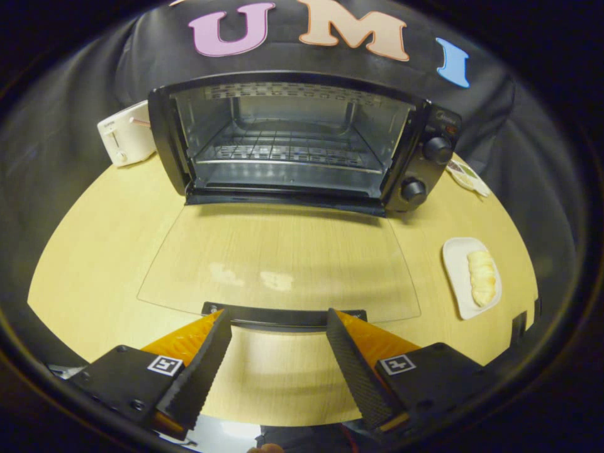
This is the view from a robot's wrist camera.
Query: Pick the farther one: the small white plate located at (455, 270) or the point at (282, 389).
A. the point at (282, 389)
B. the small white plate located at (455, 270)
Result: B
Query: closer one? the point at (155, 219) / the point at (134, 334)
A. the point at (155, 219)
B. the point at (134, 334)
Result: B
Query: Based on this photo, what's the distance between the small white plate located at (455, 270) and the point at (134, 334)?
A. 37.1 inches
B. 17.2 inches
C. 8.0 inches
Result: B
